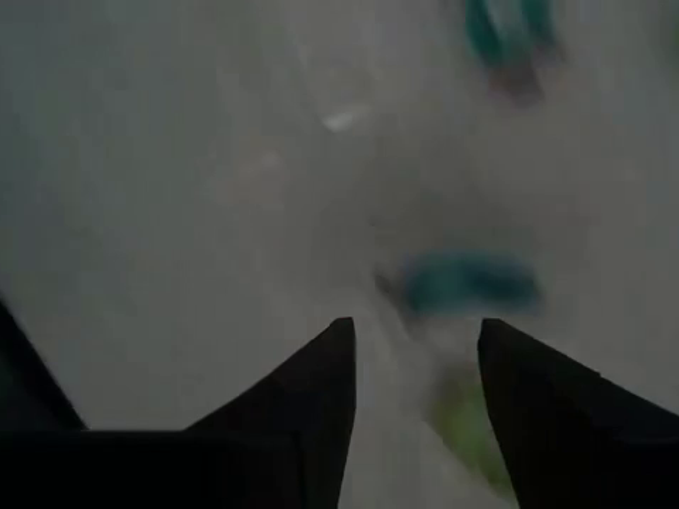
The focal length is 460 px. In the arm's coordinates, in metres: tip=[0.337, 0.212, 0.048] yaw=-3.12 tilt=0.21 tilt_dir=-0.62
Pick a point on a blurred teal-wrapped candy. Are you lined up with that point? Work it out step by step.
Blurred teal-wrapped candy: at (467, 283)
Going straight down, the gripper lands at: (435, 277)
Offset right in the picture: about 0.011 m
Offset up in the picture: about -0.001 m
Picture right, in the arm's axes = (cos(yaw), sin(yaw)) = (cos(-3.12), sin(-3.12)) = (-1.000, -0.022)
Picture up, in the arm's axes = (-sin(yaw), cos(yaw)) = (0.022, -1.000)
Move = offset right * picture right + offset up * picture up = 0.011 * (-1.000, -0.022) + (-0.001) * (0.022, -1.000) = (-0.011, 0.001) m
Target = tip + move = (0.337, 0.212) + (-0.011, 0.001) = (0.326, 0.213) m
Distance to move = sqrt((-0.011)^2 + 0.001^2) = 0.011 m
Lined up (within 0.02 m)? 0.011 < 0.02, so yes
